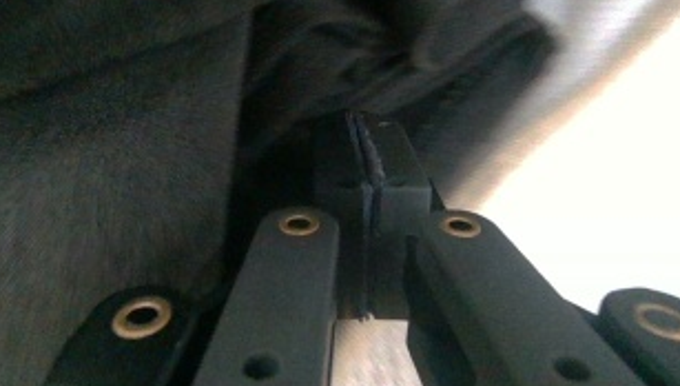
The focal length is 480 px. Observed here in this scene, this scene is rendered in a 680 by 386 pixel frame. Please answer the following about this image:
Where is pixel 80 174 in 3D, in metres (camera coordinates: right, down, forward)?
(-0.048, -0.003, 0.086)

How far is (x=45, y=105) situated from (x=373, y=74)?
0.07 meters

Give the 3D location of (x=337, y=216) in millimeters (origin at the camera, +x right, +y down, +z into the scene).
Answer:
(-1, 4, 88)

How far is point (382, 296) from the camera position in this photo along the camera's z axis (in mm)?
94

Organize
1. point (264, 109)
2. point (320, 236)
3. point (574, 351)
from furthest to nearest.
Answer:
point (264, 109) > point (320, 236) > point (574, 351)

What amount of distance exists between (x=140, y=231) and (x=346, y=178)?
43 millimetres

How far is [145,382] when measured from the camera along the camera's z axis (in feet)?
0.17

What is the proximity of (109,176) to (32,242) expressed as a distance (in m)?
0.02

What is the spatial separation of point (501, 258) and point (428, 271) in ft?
0.03

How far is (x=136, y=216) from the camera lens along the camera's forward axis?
0.09m

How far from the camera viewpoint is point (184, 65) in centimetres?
8.7

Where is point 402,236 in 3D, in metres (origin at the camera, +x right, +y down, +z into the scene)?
(0.011, 0.008, 0.089)

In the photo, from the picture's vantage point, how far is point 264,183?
0.12m

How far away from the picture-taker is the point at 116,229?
0.09 meters

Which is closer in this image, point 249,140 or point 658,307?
point 658,307

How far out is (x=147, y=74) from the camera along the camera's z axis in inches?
3.33

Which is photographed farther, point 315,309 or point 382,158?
point 382,158

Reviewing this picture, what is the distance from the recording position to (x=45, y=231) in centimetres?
8.7

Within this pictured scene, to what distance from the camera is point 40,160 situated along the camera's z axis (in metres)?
0.08

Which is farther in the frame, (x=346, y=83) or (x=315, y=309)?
(x=346, y=83)

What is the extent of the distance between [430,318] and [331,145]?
0.138ft

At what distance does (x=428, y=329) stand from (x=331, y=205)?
0.03m

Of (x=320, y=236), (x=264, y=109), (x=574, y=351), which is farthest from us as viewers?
(x=264, y=109)
